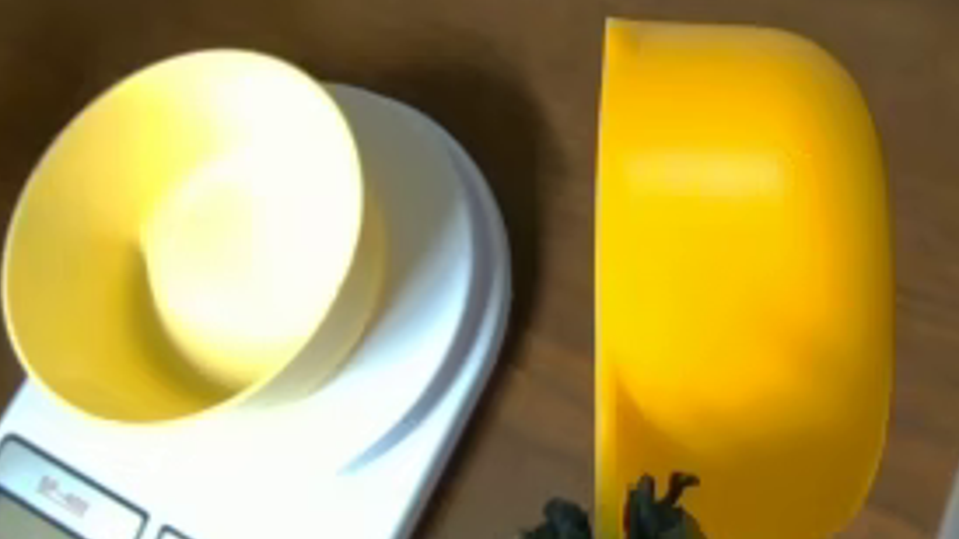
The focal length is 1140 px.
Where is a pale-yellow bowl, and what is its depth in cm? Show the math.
Position in the image: (194, 243)
Edge pixels: (152, 69), (220, 408)
Size in pixels = √((220 − 152)² + (408 − 69)²) = 346 px
Actual size ≈ 10.9 cm
Depth = focal length × actual size / size in pixels = 1140 × 10.9 / 346 = 35.9 cm
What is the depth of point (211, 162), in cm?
38.3
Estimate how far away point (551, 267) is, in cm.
39.6
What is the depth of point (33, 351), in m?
0.333
